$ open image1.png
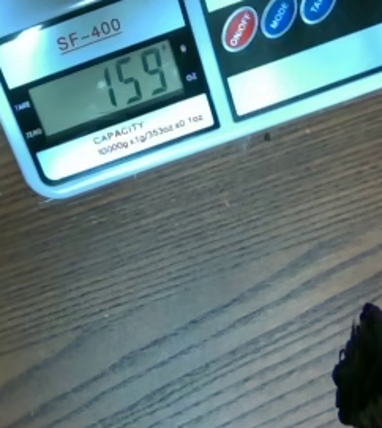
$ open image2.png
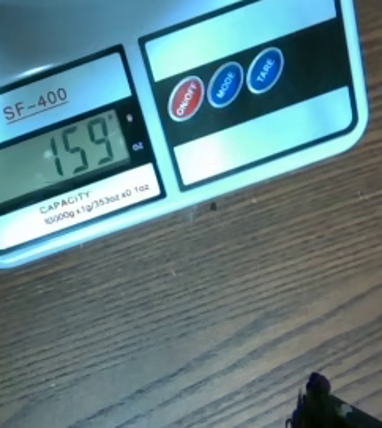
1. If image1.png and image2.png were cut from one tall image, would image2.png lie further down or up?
up
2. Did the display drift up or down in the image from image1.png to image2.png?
down
